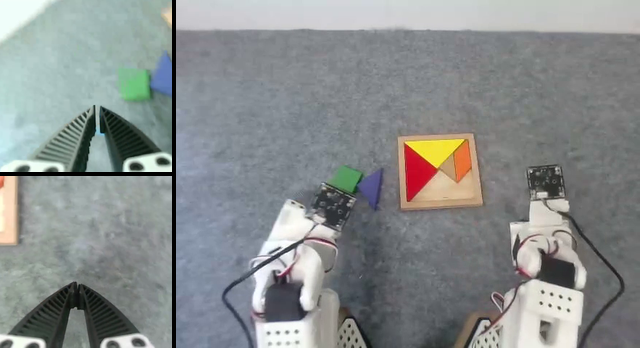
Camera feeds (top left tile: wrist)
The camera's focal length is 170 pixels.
To fit around the green square at pixel x=134, y=84, the fingers should spread 37 mm.
In this image, the depth of the green square at pixel x=134, y=84 is roughly 210 mm.
